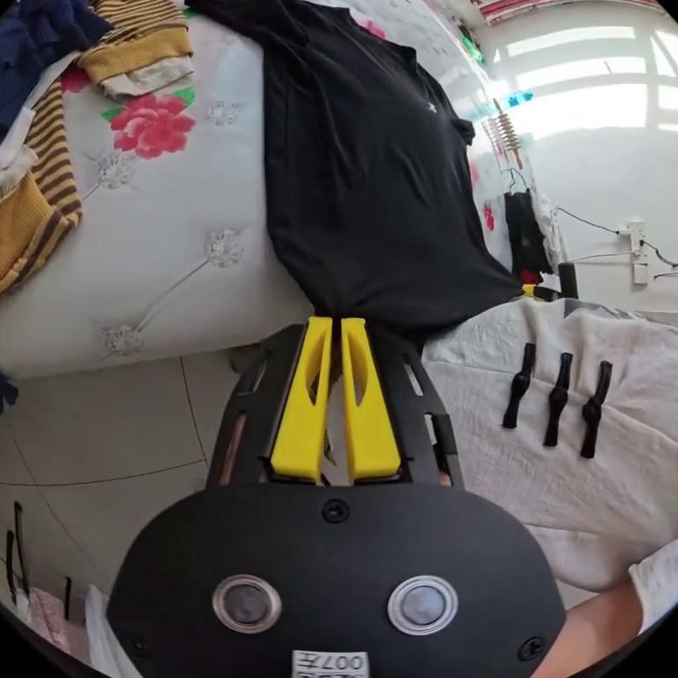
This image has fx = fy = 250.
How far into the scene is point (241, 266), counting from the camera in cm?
21.6

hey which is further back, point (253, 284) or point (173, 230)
point (253, 284)

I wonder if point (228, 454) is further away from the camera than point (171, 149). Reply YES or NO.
NO

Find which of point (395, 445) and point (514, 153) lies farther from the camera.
point (514, 153)

